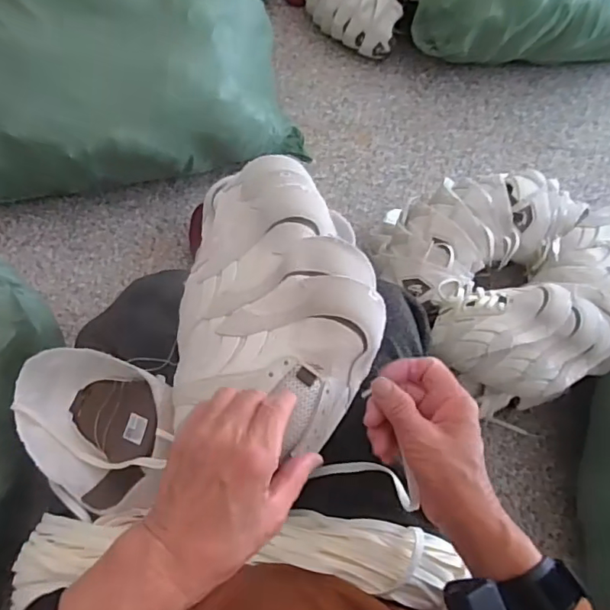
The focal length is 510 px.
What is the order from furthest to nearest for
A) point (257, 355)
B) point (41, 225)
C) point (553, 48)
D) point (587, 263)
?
point (553, 48)
point (41, 225)
point (587, 263)
point (257, 355)

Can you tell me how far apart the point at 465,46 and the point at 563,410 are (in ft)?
2.66

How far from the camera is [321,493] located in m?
0.49

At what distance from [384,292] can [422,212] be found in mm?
389

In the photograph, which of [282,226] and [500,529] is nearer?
[500,529]

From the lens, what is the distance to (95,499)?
1.581 feet

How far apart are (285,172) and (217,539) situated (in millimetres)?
324

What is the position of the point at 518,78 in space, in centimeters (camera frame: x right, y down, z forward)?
(52.3, -56.3, 138.1)

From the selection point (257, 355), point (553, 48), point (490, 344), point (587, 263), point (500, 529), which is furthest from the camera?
point (553, 48)

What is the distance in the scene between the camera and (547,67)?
1.40 metres

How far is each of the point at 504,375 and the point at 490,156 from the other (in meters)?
0.66

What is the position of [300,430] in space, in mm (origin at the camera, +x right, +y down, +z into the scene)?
(-5, 104, 422)

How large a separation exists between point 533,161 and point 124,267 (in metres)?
0.96

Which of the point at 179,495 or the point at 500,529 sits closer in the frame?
the point at 179,495

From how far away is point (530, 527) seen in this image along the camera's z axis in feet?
3.00

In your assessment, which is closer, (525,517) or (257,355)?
(257,355)

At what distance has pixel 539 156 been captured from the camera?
4.210ft

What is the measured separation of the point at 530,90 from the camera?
1366 millimetres

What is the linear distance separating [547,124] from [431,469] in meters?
1.19

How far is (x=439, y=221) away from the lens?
843 millimetres

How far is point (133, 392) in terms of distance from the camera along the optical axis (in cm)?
49.9

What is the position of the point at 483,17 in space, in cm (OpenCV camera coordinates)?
(37.7, -61.6, 118.7)

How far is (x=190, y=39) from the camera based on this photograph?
2.960ft
